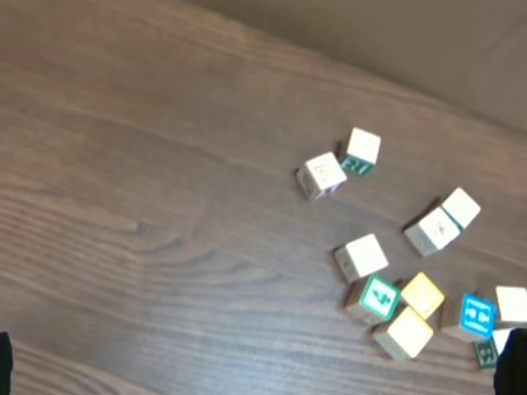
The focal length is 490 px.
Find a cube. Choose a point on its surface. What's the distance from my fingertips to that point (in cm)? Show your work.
Where the fingertips would meet: pixel (229, 357), depth ≈ 9.5 cm
Cube: pixel (373, 295), depth ≈ 41.1 cm
Ahead = object depth - fingertip depth = 41.1 - 9.5 = 31.6 cm
Right of the fingertips ≈ 11.7 cm
Down from the fingertips ≈ 6.1 cm
Distance = √(ahead² + right² + down²) = √(31.6² + 11.7² + 6.1²) = 34.2 cm
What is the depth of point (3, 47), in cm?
47.2
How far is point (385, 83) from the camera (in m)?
0.546
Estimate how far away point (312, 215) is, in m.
0.464
